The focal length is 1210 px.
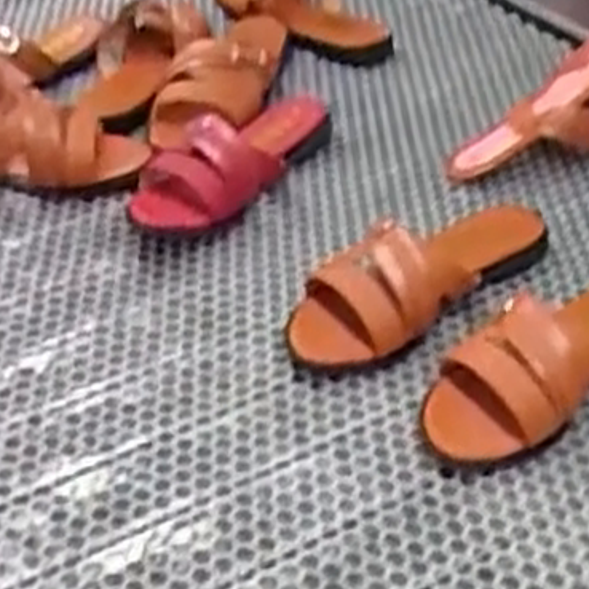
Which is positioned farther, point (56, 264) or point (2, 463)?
point (56, 264)

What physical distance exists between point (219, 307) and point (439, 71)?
1.344ft

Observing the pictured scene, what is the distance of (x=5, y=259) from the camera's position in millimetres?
988

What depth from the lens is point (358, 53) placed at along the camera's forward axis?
123.7cm

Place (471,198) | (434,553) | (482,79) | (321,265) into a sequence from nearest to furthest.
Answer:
1. (434,553)
2. (321,265)
3. (471,198)
4. (482,79)

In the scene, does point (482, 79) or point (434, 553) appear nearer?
point (434, 553)

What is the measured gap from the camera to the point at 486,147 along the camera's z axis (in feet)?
3.549

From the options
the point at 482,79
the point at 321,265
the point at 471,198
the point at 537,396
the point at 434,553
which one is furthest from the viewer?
the point at 482,79

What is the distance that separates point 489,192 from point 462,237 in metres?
0.140

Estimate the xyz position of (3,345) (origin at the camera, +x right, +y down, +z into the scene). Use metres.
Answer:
(-0.220, 0.039, 0.907)

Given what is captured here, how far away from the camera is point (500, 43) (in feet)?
4.195

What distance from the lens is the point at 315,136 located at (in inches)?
43.13

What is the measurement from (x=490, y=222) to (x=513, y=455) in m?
0.221

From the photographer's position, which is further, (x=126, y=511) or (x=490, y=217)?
(x=490, y=217)

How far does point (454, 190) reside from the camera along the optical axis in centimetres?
106.0

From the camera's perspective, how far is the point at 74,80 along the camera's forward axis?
1243 mm

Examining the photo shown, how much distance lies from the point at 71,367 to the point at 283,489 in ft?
0.655

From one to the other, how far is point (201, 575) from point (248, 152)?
1.449 feet

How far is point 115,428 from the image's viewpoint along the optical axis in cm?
83.1

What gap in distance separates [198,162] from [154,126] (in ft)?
0.414

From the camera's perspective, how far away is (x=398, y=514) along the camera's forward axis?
0.772 metres

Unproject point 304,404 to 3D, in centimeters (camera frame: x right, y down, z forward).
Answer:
(0.7, 7.8, 85.3)

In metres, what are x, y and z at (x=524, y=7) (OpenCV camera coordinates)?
(0.246, -0.309, 1.329)
